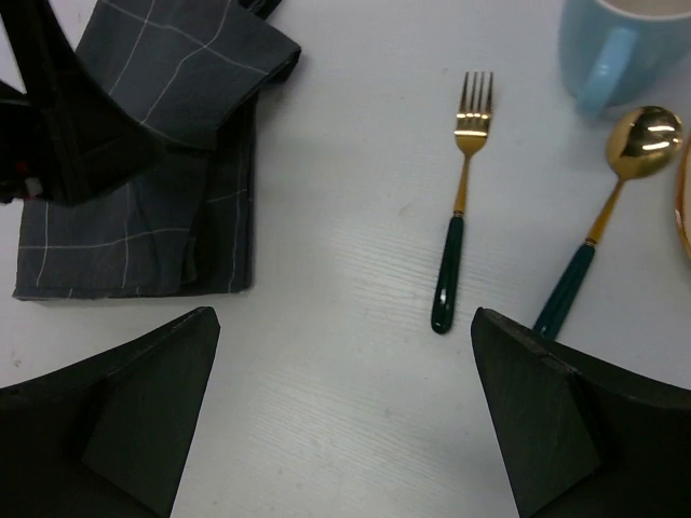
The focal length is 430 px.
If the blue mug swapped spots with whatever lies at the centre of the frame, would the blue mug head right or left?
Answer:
left
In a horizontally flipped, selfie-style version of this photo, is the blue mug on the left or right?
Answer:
left
